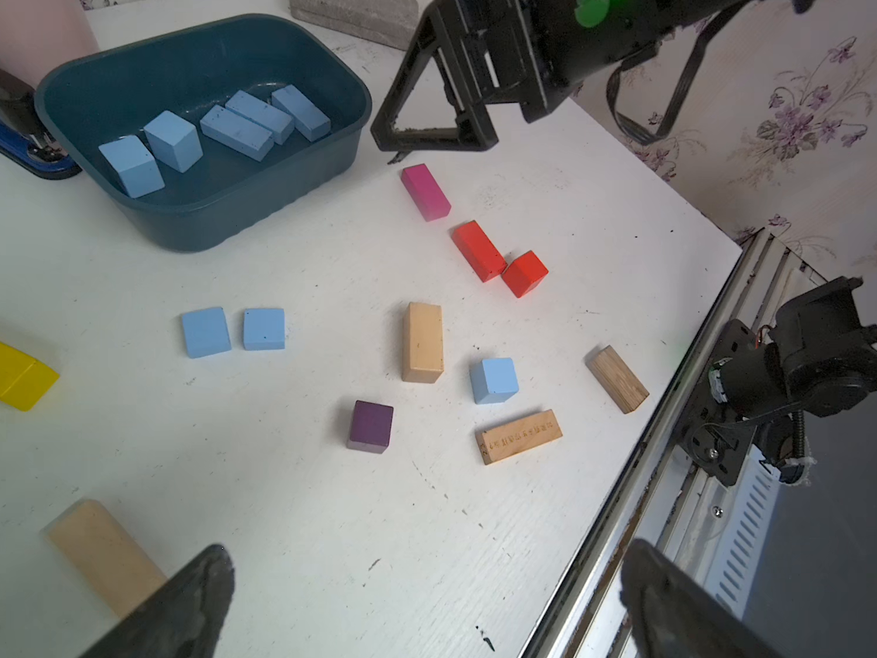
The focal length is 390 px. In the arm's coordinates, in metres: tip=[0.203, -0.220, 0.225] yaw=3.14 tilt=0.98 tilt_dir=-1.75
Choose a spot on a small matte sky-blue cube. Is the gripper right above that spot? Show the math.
Small matte sky-blue cube: at (492, 374)
Where the gripper would land: (356, 561)
Offset right in the image: about 0.102 m
Offset up in the image: about 0.132 m
Image right, in the arm's axes = (cos(yaw), sin(yaw)) = (cos(3.14), sin(3.14)) = (-1.000, 0.002)
Image up, in the arm's axes = (-sin(yaw), cos(yaw)) = (-0.002, -1.000)
Move = offset right * image right + offset up * image up = 0.102 * (-1.000, 0.002) + 0.132 * (-0.002, -1.000) = (-0.102, -0.132) m
Goal = tip + move = (0.203, -0.220) + (-0.102, -0.132) = (0.101, -0.352) m
Distance to move = sqrt((-0.102)^2 + (-0.132)^2) = 0.167 m
Lined up (within 0.02 m)? 0.167 >= 0.02, so no
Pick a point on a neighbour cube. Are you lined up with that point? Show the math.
Neighbour cube: at (372, 420)
Where the gripper would land: (356, 561)
Offset right in the image: about 0.002 m
Offset up in the image: about 0.087 m
Image right, in the arm's axes = (cos(yaw), sin(yaw)) = (cos(3.14), sin(3.14)) = (-1.000, 0.002)
Image up, in the arm's axes = (-sin(yaw), cos(yaw)) = (-0.002, -1.000)
Move = offset right * image right + offset up * image up = 0.002 * (-1.000, 0.002) + 0.087 * (-0.002, -1.000) = (-0.002, -0.087) m
Goal = tip + move = (0.203, -0.220) + (-0.002, -0.087) = (0.201, -0.307) m
Distance to move = sqrt((-0.002)^2 + (-0.087)^2) = 0.087 m
Lined up (within 0.02 m)? 0.087 >= 0.02, so no
